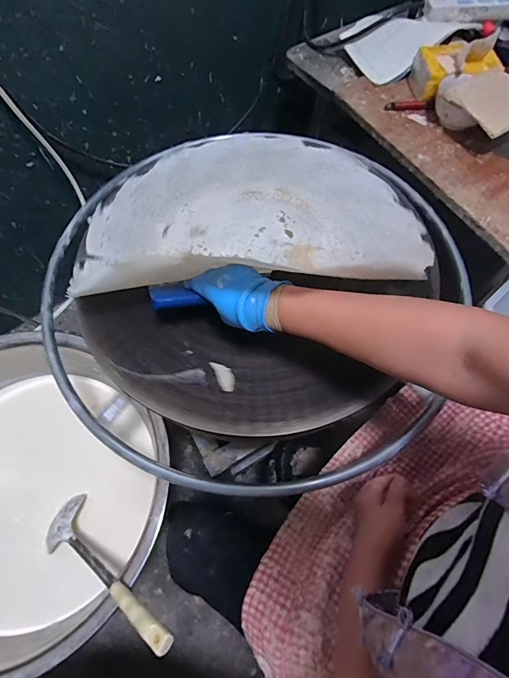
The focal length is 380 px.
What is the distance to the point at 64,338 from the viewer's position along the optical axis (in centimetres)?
74.7

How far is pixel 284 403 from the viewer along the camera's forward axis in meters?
0.517

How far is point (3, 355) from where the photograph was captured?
2.449ft

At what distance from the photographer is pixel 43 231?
1.019 m

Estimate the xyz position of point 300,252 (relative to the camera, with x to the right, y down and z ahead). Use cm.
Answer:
(7.6, -14.3, 62.5)

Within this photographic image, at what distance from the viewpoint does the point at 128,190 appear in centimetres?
68.2

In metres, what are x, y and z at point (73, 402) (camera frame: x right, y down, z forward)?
(-0.264, 0.093, 0.551)

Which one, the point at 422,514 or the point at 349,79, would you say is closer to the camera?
the point at 422,514

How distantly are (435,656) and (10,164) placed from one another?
1.064m

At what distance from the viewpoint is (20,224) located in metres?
0.961

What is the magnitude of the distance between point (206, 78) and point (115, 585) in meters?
1.123

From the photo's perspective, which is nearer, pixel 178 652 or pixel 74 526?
pixel 74 526

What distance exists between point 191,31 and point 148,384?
84.6cm

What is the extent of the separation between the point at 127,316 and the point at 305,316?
0.962ft

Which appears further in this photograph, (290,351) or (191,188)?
(191,188)

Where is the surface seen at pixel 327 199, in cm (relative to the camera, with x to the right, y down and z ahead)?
(13.2, -25.3, 68.5)

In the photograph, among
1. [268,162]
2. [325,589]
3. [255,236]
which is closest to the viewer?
[325,589]

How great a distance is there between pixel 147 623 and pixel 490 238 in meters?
0.812

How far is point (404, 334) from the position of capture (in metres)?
0.361

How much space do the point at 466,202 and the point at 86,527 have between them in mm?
933

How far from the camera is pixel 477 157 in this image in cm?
75.2

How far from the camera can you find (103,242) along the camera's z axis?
63.3cm

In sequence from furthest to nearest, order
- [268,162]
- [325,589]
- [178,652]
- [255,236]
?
1. [178,652]
2. [268,162]
3. [255,236]
4. [325,589]
